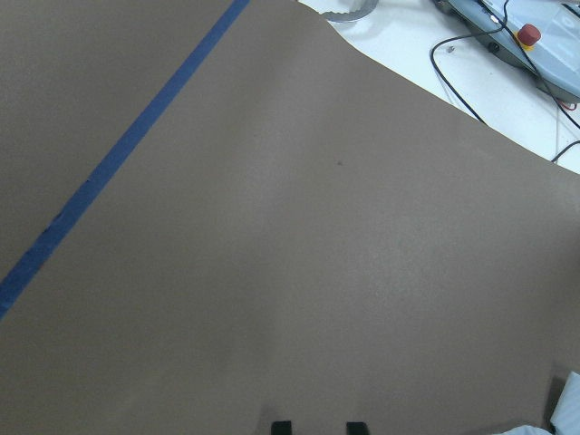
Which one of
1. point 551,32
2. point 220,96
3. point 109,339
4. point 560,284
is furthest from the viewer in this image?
point 551,32

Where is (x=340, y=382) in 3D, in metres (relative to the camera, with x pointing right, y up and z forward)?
(0.027, -0.087, 0.225)

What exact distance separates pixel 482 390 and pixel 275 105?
0.735 feet

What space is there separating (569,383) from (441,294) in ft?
0.328

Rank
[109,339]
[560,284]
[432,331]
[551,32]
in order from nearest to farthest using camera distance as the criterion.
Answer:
1. [109,339]
2. [432,331]
3. [560,284]
4. [551,32]

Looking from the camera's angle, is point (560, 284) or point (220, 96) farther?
point (560, 284)

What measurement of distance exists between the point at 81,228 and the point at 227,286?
0.263ft

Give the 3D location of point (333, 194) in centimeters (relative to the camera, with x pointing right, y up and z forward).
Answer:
(2.8, 1.7, 27.7)

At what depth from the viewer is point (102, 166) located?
0.765 feet

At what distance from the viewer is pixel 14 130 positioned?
22.6 centimetres

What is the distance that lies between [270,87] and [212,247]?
0.428 feet

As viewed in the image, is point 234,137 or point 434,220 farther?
point 434,220

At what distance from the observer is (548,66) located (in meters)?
0.587

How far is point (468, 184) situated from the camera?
32.3 centimetres

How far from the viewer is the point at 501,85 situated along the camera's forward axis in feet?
1.915

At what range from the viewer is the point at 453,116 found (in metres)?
0.352

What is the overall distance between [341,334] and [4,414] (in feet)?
0.527

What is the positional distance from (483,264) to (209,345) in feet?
0.641

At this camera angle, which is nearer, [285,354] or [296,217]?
[285,354]

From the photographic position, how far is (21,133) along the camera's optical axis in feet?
0.742

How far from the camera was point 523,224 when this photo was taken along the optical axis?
0.324 meters

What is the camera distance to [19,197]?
0.212 meters

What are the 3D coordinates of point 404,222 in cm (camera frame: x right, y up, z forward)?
(7.7, -0.2, 28.6)
